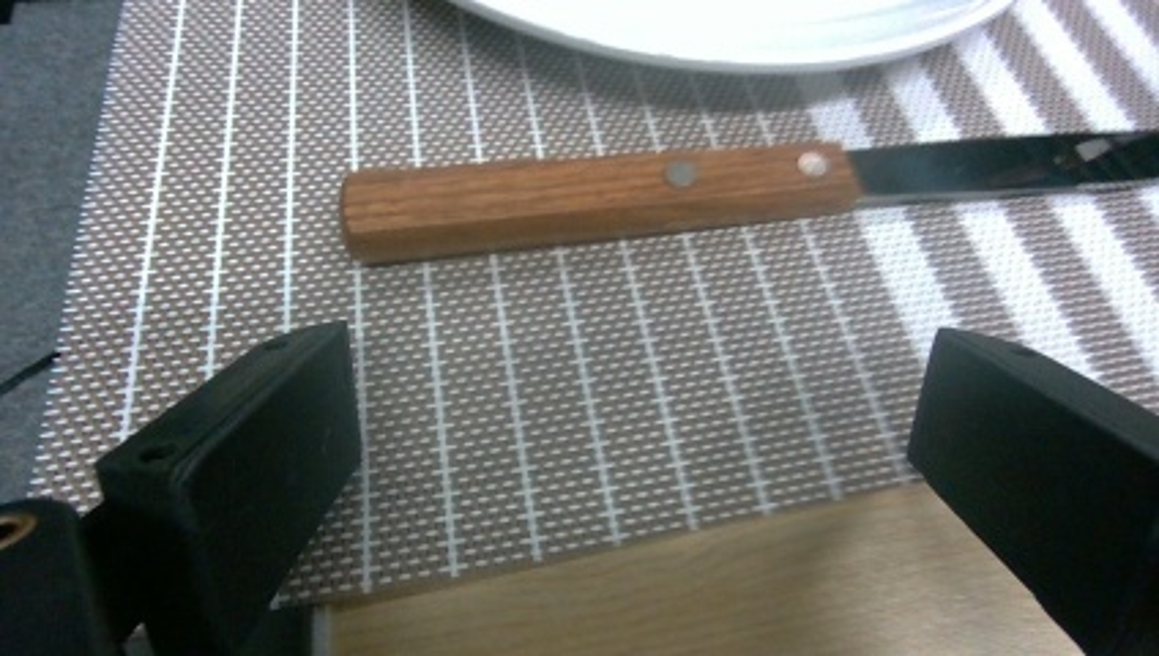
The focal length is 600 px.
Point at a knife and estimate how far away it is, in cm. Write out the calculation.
Location: (504, 206)
Edges: (748, 149), (752, 223)
Size in the image = sqrt((752 - 748)^2 + (223 - 149)^2) = 74 px
Real size ≈ 1.4 cm
Depth = focal length * real size / size in the image = 600 * 1.4 / 74 = 11.4 cm
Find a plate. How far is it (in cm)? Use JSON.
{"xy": [723, 34], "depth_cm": 13.0}
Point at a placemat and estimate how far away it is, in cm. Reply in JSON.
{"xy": [624, 389], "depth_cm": 10.5}
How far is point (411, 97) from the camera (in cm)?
13.0
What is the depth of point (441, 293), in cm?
11.0
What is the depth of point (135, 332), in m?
0.103
